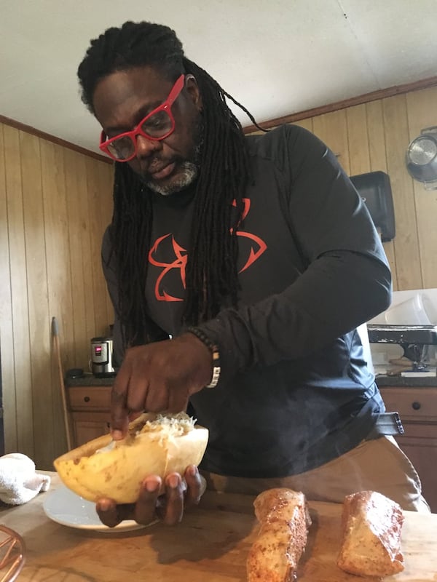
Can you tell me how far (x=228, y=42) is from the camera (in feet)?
6.38

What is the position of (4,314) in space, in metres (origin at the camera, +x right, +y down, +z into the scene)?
(-1.06, 0.12, 2.38)

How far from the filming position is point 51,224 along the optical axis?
2719 mm

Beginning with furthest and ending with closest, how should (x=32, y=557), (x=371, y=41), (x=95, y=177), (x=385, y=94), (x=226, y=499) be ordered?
(x=95, y=177)
(x=385, y=94)
(x=371, y=41)
(x=226, y=499)
(x=32, y=557)

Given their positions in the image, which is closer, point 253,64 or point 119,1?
point 119,1

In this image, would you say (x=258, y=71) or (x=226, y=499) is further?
(x=258, y=71)

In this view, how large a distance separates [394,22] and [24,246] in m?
2.01

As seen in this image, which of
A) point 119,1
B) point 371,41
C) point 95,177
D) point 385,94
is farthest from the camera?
point 95,177

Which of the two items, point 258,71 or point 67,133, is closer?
point 258,71

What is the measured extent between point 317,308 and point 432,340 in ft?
4.73

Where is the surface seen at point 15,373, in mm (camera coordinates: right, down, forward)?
(-1028, 419, 2434)

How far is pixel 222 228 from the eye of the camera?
1.01 meters

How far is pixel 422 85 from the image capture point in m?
2.37

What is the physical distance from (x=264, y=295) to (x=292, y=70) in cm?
163

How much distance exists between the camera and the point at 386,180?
7.93 feet

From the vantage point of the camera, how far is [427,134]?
2.34 m

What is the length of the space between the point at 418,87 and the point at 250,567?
2444 mm

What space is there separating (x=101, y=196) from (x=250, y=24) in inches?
64.0

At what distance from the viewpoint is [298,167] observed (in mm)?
957

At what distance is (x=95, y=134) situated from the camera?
2773mm

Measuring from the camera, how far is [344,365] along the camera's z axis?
0.95 metres

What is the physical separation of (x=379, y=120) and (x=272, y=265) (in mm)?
1911

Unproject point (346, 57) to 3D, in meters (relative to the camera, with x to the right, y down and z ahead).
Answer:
(0.56, -1.03, 2.12)
